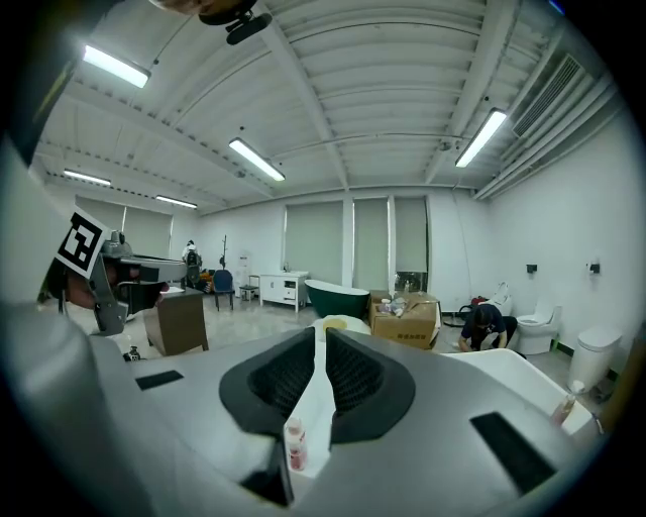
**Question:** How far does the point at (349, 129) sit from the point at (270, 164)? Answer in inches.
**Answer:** approximately 50.1 in

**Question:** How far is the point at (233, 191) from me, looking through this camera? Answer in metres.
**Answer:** approximately 3.554 m

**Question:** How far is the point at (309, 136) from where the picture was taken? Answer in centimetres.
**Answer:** approximately 186.4 cm

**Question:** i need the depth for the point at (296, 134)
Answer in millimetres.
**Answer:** approximately 1818 mm

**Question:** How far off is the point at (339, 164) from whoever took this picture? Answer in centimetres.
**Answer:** approximately 232.4 cm

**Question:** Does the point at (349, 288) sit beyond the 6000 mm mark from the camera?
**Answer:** no

